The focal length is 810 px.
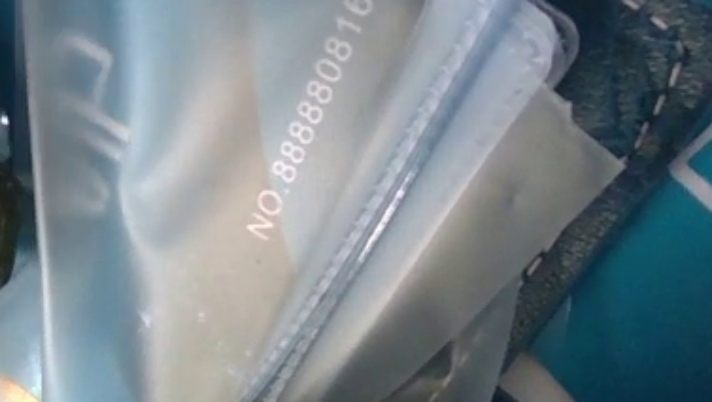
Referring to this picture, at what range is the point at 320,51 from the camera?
0.073 m

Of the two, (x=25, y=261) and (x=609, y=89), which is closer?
(x=609, y=89)

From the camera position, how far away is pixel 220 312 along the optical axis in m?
0.084

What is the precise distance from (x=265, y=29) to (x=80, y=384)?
0.051 metres

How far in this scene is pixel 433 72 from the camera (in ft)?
0.230

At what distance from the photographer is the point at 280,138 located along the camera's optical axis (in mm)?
77

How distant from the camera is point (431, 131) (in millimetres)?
72

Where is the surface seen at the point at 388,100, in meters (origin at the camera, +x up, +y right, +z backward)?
(0.009, 0.003, -0.072)

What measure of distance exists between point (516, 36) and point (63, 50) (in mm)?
47

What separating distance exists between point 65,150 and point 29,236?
0.046ft

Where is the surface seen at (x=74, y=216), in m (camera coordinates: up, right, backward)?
(-0.002, -0.032, -0.090)

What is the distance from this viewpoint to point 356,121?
2.89 inches

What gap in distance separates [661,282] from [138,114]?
5.2 cm

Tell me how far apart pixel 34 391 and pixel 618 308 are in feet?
0.237

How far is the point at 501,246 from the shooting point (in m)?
0.076

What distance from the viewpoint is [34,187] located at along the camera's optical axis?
0.091 metres

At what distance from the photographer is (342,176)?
76mm

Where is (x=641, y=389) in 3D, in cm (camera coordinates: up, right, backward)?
(-1.7, 2.5, -7.7)

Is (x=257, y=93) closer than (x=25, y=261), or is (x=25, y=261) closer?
(x=257, y=93)

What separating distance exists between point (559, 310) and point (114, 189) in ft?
0.155
